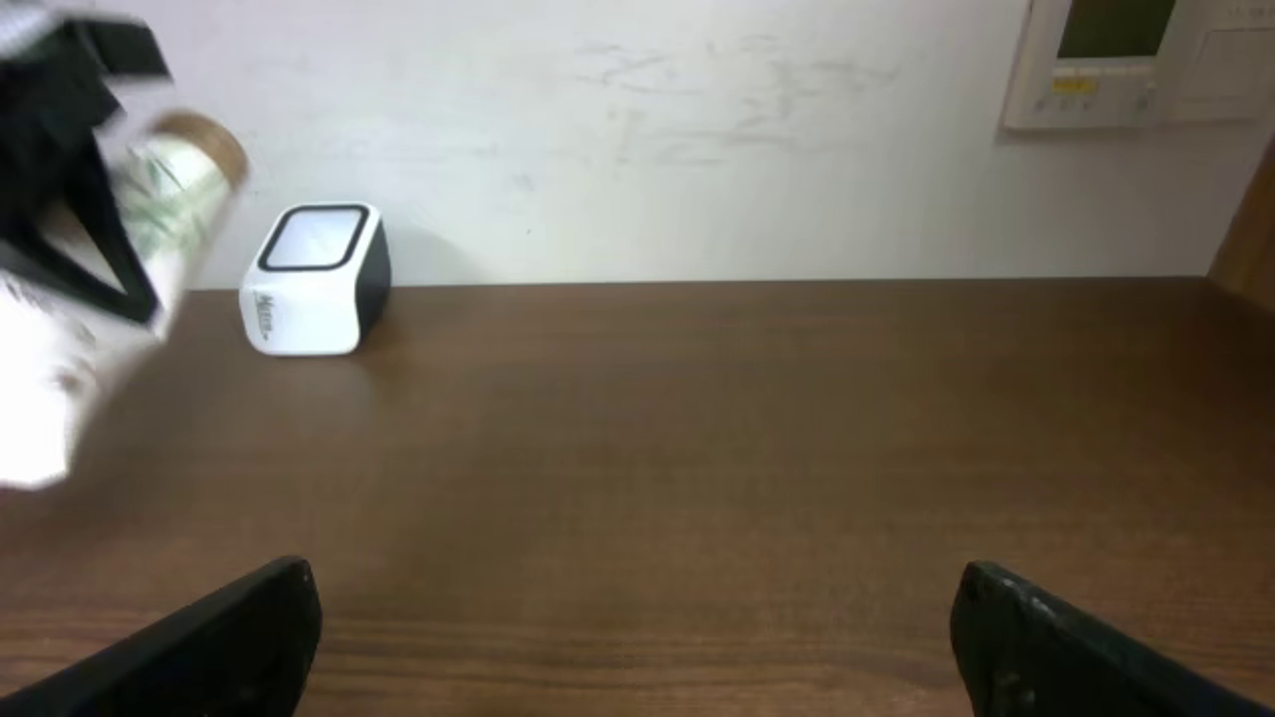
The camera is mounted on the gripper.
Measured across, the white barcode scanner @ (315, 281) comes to 5 in.
